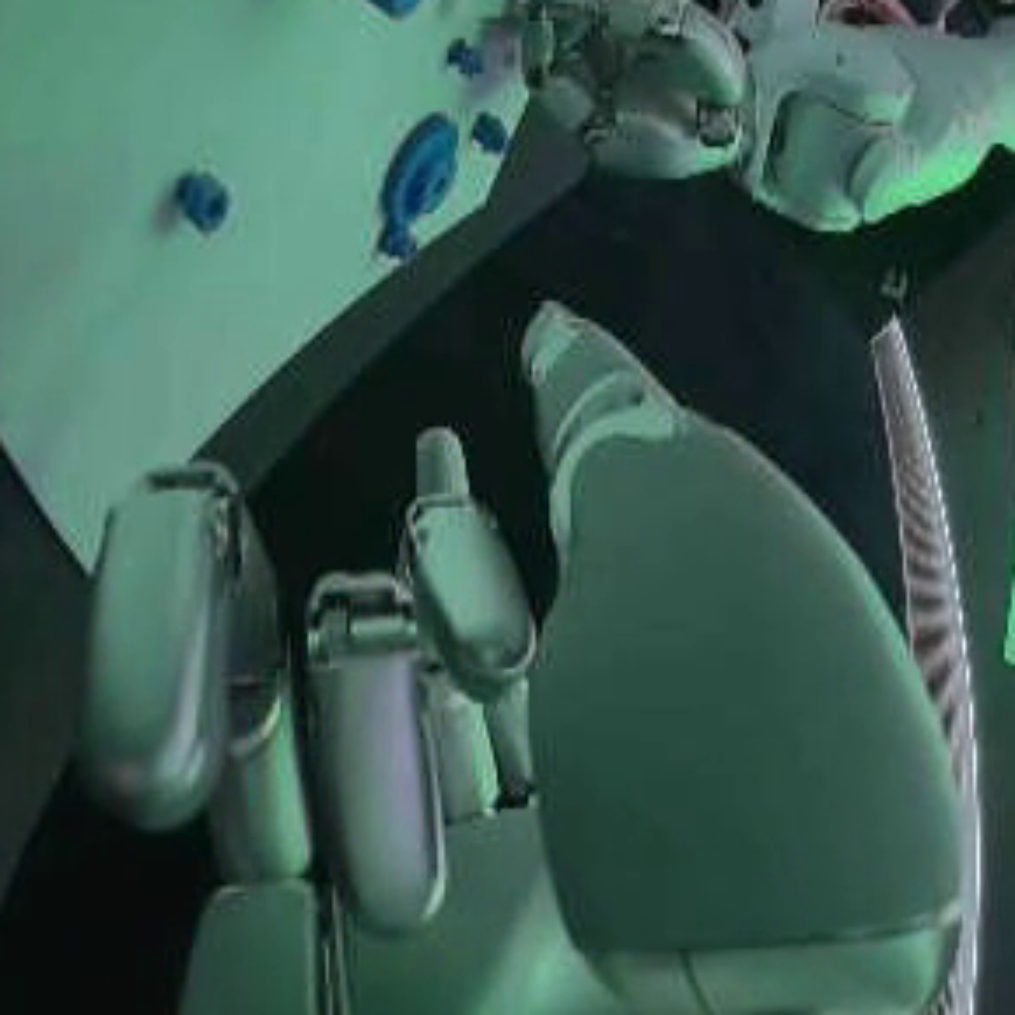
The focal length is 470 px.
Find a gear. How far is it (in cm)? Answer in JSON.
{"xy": [414, 169], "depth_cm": 23.4}
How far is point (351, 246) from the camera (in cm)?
24.3
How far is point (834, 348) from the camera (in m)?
1.907
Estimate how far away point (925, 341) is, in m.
1.909
